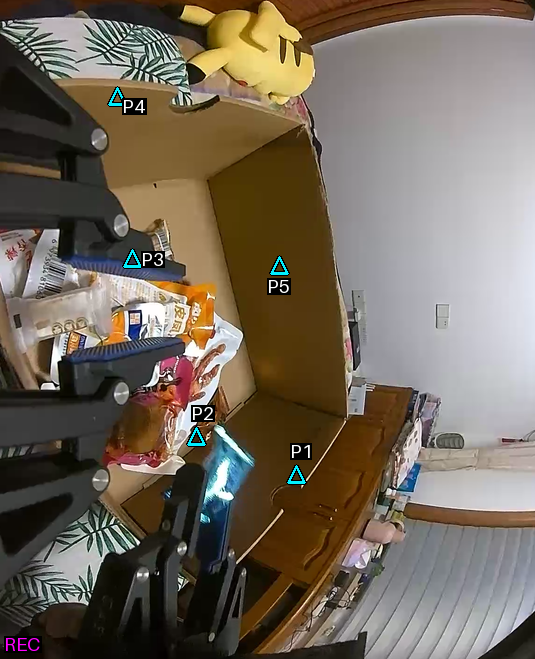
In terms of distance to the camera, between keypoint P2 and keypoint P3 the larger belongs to keypoint P2.
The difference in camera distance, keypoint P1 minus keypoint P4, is 0.17 m.
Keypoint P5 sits 0.27 m from the camera.
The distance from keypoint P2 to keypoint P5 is 0.20 m.
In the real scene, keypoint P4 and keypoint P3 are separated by 0.08 m, point to point.
